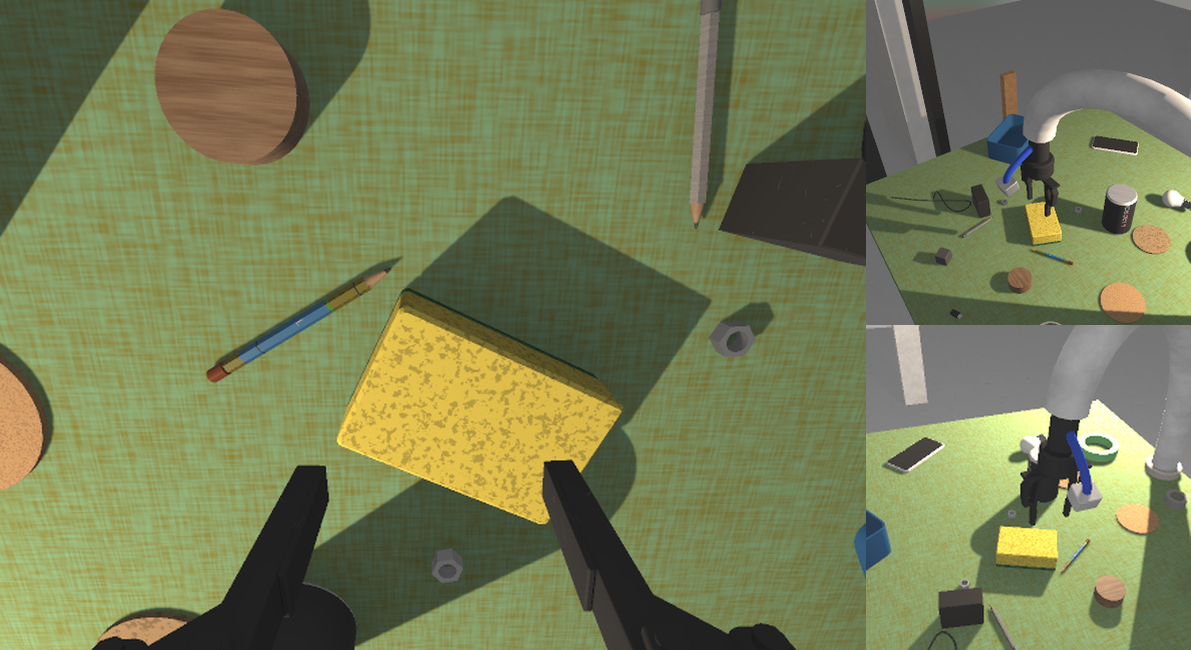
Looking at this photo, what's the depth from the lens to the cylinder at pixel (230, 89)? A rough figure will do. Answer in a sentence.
It's roughly 17 cm from the lens.
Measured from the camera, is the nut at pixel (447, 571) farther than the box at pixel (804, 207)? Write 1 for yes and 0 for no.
1
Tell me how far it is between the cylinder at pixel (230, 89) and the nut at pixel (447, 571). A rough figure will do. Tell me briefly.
Approximately 27 cm.
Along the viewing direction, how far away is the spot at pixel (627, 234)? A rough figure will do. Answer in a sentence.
It's 21 cm away.
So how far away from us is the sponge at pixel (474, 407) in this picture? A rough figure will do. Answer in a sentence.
I'd say 20 cm.
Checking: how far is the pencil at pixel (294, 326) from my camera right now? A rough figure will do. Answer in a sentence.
Its depth is about 22 cm.
